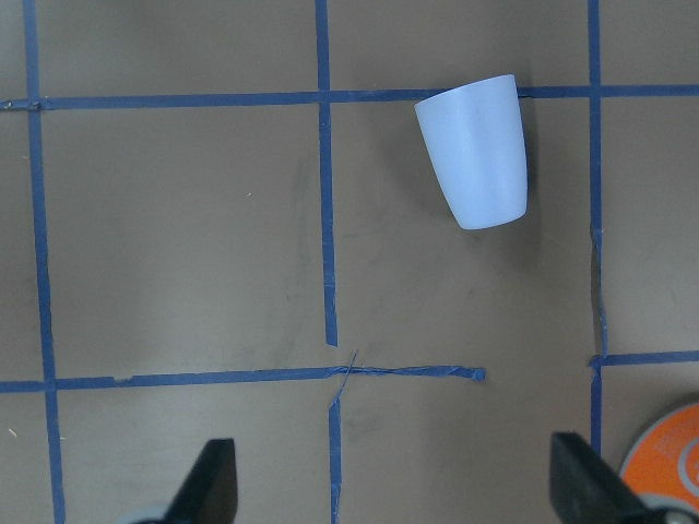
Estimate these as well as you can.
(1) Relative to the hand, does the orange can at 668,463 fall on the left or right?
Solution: It's right for the orange can at 668,463.
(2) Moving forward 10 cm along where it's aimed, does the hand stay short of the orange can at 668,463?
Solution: Yes.
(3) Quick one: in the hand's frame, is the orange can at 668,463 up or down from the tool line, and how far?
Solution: Go 13.3 cm down.
